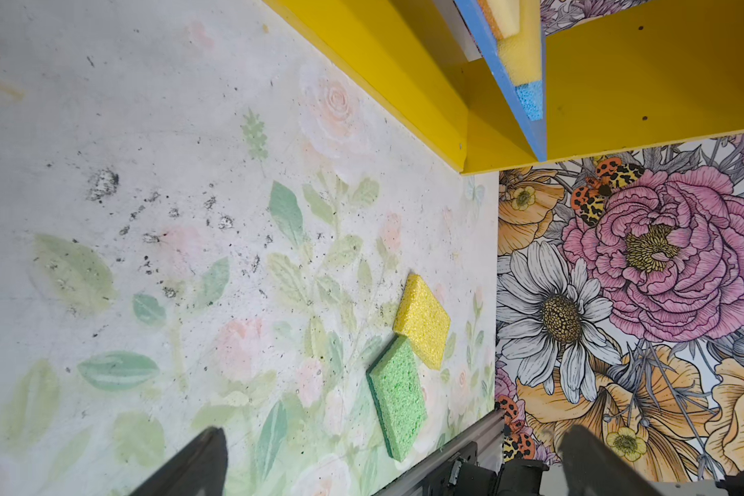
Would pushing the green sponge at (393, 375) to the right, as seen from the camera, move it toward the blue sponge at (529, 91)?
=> yes
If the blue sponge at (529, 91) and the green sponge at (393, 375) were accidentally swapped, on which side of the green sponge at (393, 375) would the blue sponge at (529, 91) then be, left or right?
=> left
